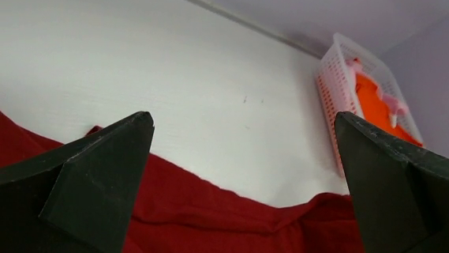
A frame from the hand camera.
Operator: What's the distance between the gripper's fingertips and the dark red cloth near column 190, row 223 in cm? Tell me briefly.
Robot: That's about 23.6 cm.
